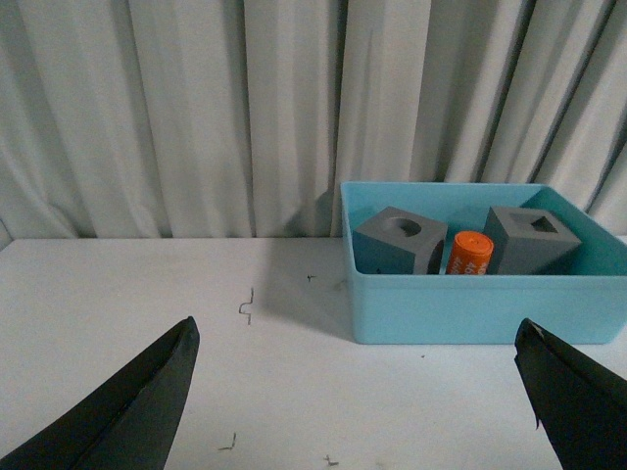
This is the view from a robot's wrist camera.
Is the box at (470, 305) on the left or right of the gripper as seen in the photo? Right
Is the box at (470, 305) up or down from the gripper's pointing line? Down
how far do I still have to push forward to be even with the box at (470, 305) Roughly 240 millimetres
